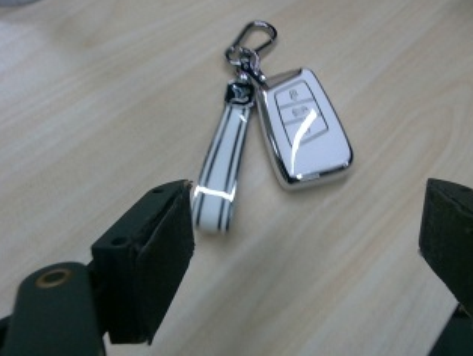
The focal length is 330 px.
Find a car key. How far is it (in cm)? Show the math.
Location: (305, 135)
Endpoints: (261, 119), (325, 92)
Size in the image = √((325 - 261)² + (119 - 92)²) = 69 px
True size ≈ 3.8 cm
Distance from the camera = focal length · true size / size in the image = 330 · 3.8 / 69 = 18.2 cm
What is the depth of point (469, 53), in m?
0.229
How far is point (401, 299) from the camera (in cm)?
15.2
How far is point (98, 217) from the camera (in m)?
0.152
